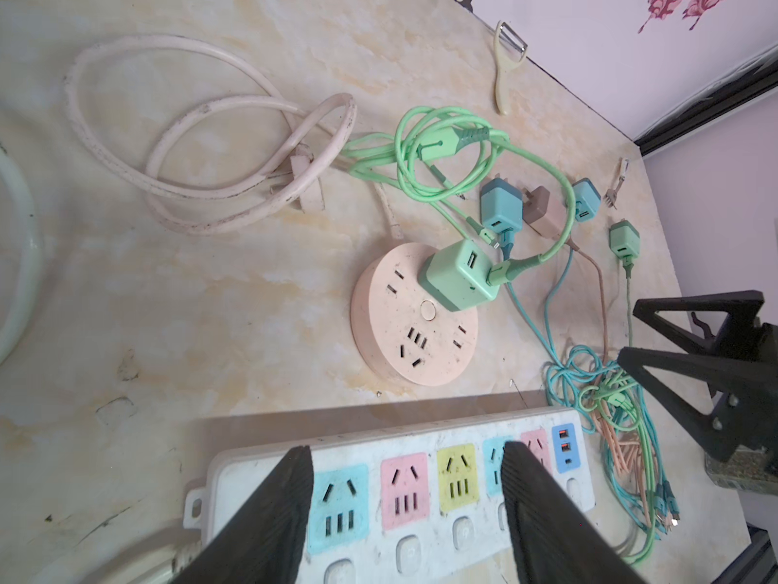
Prompt: Picture-wise, does getting the white power strip to the plug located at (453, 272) require moving it down or up?
Response: up

Prompt: From what you can see on screen, is the white power strip up or down from the round socket?
Response: down

Prompt: Quick check: is the plug to the right of the end effector?
Response: Yes.

Prompt: Along the gripper's pointing axis, does a displacement of 200mm leave the fingertips short of the plane level with the plug?
Response: No.

